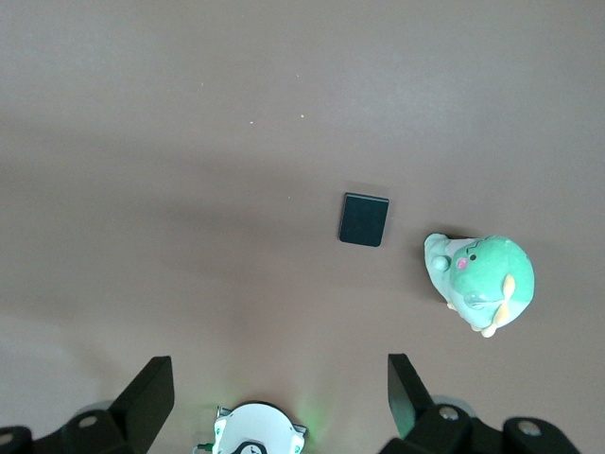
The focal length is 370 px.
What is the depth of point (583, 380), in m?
0.663
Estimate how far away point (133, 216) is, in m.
0.659
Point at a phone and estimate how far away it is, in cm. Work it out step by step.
Location: (363, 219)
Endpoints: (359, 244), (367, 196)
Size in the image = √((367 − 359)² + (244 − 196)²) = 49 px
Physical size ≈ 8.3 cm
Distance from the camera = focal length × physical size / size in the image = 370 × 8.3 / 49 = 62.7 cm
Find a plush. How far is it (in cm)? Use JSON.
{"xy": [481, 280], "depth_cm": 45.6}
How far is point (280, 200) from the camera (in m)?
0.627
